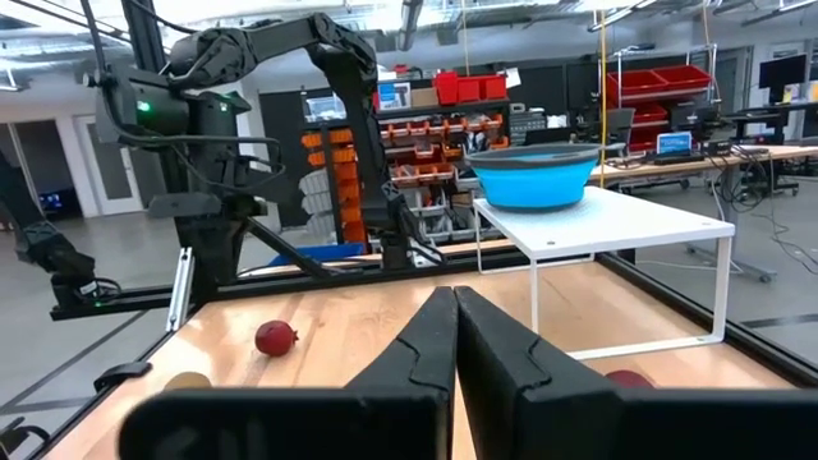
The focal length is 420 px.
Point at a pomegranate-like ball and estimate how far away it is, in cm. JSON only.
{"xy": [275, 337], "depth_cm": 53.0}
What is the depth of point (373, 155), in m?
0.697
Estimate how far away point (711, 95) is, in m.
4.286
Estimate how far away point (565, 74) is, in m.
4.250
